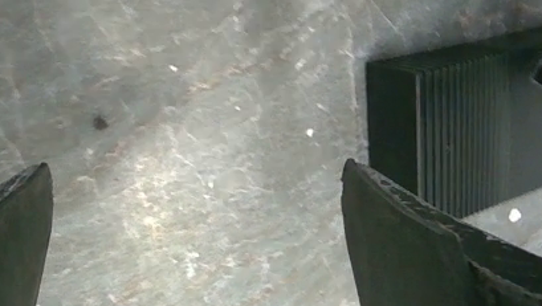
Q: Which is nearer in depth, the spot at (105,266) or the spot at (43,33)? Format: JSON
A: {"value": "spot at (43,33)"}
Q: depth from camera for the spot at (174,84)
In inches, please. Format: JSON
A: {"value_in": 8}
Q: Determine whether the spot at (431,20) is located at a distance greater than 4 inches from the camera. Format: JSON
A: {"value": true}
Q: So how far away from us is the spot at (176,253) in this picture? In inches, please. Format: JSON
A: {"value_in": 8}
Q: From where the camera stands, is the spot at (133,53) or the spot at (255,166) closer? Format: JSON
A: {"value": "spot at (133,53)"}
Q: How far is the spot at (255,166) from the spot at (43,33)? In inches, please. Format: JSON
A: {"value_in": 4}
